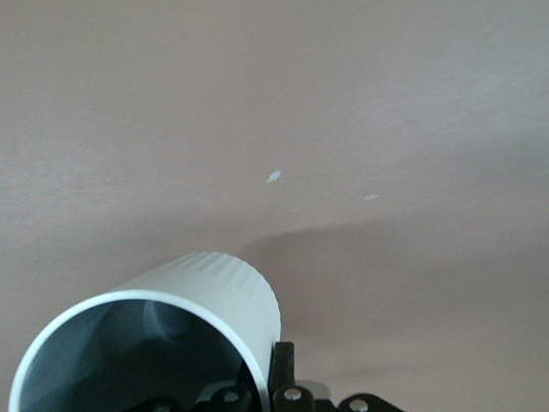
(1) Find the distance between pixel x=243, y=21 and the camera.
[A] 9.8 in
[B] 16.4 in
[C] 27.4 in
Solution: A
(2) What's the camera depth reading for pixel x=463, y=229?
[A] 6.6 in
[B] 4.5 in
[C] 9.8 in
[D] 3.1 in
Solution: C
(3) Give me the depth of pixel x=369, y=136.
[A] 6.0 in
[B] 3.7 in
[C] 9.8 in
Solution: C
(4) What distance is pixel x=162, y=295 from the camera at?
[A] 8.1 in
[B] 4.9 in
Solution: B
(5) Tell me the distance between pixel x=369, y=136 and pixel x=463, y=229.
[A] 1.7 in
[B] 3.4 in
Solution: B
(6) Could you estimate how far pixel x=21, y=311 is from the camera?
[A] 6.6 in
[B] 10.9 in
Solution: B
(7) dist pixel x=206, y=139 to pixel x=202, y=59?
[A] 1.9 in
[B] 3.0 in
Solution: A
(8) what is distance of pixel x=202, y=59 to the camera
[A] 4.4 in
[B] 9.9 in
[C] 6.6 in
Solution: B
